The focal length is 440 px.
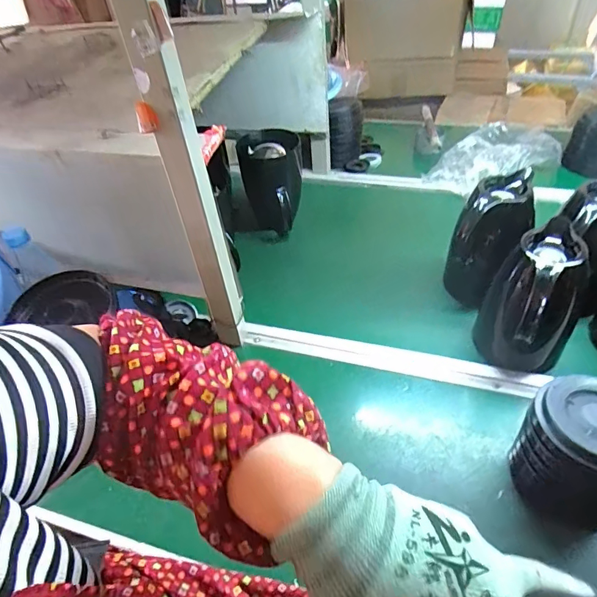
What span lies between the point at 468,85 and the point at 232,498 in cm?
188.0

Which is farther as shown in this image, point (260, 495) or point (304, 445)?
point (304, 445)

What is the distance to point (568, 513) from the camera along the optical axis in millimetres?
520

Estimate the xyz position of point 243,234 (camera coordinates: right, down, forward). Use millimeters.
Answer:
(-123, -142, 980)

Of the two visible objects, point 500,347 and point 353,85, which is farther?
point 353,85

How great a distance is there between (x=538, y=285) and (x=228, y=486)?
1.556 ft

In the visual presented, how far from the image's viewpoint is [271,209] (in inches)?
37.05

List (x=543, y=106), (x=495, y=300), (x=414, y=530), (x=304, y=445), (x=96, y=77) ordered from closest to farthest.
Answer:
1. (x=414, y=530)
2. (x=304, y=445)
3. (x=495, y=300)
4. (x=96, y=77)
5. (x=543, y=106)

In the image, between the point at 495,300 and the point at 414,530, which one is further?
the point at 495,300

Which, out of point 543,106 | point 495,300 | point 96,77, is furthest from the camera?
point 543,106

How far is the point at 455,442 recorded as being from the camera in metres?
0.599

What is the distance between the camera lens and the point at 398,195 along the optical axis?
1.059 m

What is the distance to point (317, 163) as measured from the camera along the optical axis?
1.131 meters

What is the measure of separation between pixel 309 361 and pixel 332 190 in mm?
543

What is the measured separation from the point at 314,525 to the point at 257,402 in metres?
0.079

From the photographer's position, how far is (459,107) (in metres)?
1.671

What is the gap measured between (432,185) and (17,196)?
840 millimetres

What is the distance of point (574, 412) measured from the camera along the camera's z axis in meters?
0.487

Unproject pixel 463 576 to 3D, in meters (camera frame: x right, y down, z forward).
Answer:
(0.074, 0.125, 0.197)

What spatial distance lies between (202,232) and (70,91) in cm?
36.7

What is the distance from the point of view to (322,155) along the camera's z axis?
1.115 metres

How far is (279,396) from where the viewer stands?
278mm

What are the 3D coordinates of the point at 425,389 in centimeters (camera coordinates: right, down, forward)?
(19.1, 13.7, 65.9)
